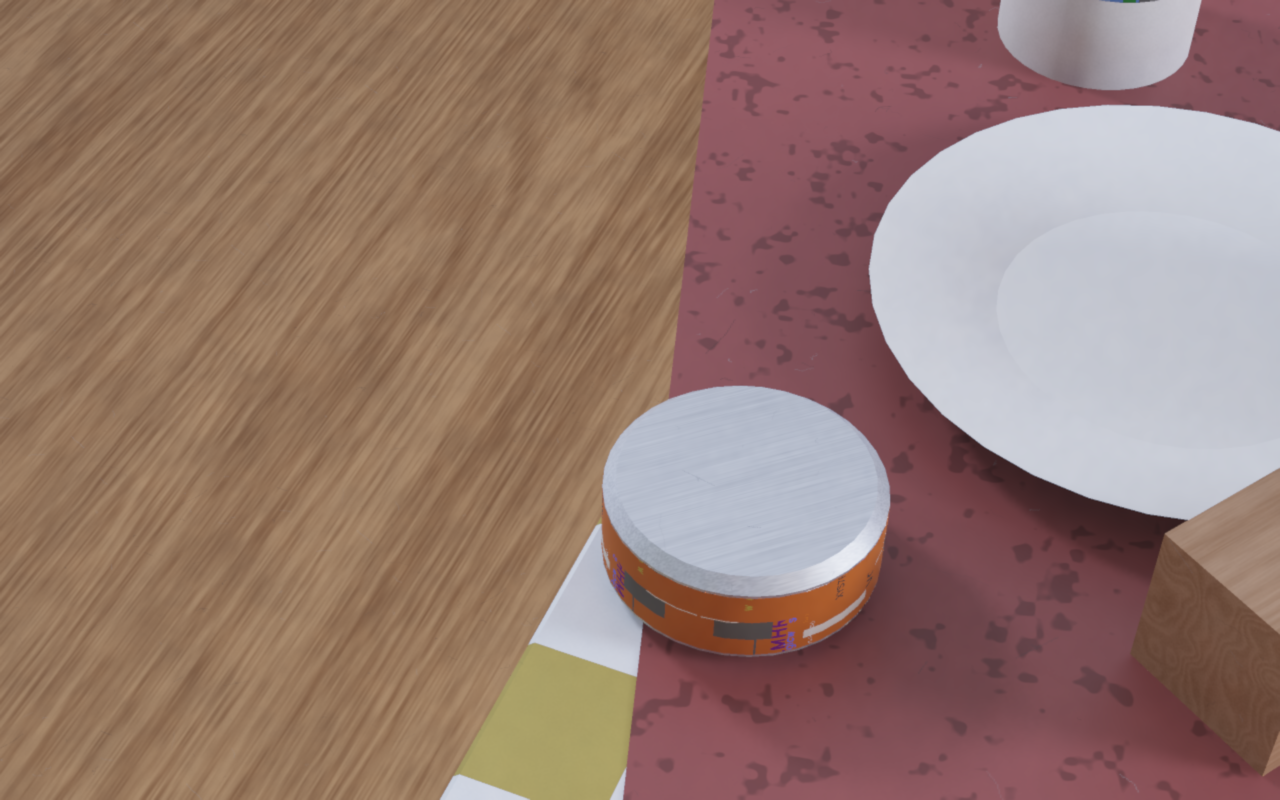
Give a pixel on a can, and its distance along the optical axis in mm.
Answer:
(743, 520), 628 mm

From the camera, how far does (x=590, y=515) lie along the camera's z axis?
5.985ft

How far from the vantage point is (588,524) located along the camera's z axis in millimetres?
1817

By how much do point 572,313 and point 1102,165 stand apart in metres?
1.24

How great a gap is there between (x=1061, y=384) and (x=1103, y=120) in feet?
0.43

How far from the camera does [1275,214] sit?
0.78 m

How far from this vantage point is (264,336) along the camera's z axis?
1970 mm

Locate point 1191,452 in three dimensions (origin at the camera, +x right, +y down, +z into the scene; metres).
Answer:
(0.176, 0.017, 0.694)

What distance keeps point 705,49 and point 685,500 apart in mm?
1716

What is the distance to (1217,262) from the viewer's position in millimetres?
762

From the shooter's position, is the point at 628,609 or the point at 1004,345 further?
the point at 1004,345

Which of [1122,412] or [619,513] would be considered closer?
[619,513]

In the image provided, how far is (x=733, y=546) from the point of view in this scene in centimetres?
62.1

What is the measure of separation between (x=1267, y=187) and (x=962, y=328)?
14.0cm

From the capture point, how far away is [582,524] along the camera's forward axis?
1817 millimetres

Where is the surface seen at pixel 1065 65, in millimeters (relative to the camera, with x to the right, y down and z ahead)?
(163, -129, 837)

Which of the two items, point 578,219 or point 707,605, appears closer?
point 707,605

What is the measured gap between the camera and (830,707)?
0.62 meters
